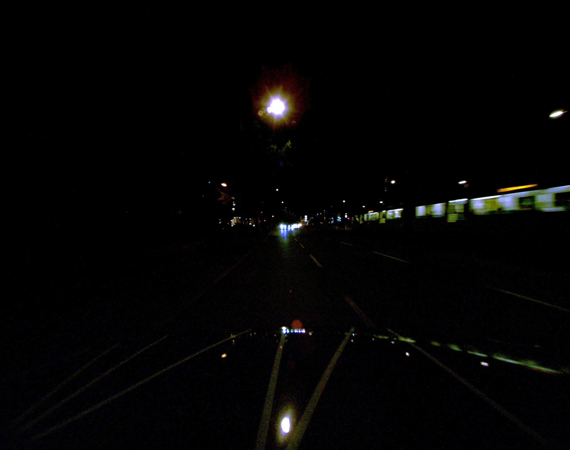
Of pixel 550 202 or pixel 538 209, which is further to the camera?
pixel 550 202

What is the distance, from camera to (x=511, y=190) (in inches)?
416

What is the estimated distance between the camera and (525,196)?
11.9 m

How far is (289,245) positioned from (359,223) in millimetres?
21591

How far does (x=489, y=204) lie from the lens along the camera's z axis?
14.2 m

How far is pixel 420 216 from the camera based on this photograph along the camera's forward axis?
59.5 ft

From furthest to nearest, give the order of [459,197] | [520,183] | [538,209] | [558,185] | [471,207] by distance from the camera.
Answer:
[459,197] → [471,207] → [520,183] → [538,209] → [558,185]

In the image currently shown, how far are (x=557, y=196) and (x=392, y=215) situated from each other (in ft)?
43.3

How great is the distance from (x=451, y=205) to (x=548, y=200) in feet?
17.9

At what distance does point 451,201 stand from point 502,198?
2.52 metres

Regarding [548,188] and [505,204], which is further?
[505,204]

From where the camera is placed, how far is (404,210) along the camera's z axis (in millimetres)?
20283

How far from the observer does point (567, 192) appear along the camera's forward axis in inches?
396

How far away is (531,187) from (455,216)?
4782 millimetres

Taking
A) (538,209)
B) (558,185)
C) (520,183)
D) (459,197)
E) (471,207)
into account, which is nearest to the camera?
(558,185)

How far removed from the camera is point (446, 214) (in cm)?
1788

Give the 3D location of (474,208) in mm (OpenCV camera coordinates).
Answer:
(11968, -1194, 12756)

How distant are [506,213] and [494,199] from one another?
3.50 metres

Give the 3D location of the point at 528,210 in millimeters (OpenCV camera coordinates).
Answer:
(12717, -886, 10502)

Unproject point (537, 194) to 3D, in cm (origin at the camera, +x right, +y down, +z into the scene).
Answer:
(1408, -183, 1123)

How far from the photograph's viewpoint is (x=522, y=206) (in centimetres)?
1075

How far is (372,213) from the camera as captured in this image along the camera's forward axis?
28.5m

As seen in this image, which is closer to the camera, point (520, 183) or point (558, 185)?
point (558, 185)
